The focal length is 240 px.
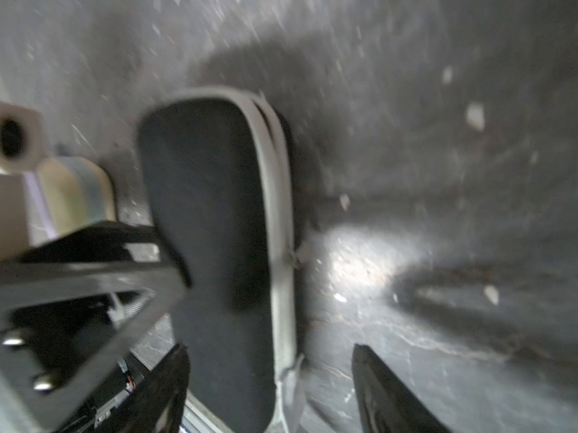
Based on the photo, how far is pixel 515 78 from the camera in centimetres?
7.4

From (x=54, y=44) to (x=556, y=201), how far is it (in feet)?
1.376

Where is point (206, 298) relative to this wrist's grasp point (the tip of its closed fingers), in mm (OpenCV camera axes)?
(-39, -10, 32)

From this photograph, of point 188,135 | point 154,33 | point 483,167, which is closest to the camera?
point 483,167

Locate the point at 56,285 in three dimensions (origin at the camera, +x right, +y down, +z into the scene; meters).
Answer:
(-0.092, 0.026, 0.090)

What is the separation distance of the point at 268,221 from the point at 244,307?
0.043m

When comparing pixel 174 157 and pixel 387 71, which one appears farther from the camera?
pixel 174 157

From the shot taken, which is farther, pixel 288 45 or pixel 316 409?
pixel 316 409

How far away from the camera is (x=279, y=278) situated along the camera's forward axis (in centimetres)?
11.4

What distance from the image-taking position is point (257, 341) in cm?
12.2

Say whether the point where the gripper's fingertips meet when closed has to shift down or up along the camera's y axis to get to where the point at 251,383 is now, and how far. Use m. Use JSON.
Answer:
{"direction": "down", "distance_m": 0.034}

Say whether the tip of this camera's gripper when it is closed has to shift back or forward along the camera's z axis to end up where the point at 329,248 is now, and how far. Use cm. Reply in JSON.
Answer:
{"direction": "forward", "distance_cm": 3.0}

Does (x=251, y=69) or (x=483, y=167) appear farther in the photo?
(x=251, y=69)

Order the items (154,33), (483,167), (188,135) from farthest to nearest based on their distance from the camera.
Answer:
(154,33), (188,135), (483,167)

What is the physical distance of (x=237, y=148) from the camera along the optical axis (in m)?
0.097

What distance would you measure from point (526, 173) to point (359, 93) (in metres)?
0.059

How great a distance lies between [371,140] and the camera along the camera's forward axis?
0.327 ft

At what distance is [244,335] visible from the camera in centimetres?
12.3

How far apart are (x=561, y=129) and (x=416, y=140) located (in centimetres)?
3.5

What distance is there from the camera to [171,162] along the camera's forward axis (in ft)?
0.373

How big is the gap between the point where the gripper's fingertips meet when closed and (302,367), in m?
0.081

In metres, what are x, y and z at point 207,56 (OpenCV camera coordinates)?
(-0.047, -0.085, 0.135)

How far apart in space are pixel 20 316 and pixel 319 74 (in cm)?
15.0

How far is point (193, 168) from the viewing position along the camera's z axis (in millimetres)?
107

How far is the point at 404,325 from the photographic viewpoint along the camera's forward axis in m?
0.114

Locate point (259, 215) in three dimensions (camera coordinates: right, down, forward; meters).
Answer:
(-0.013, 0.000, 0.104)

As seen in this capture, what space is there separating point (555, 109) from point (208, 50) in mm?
146
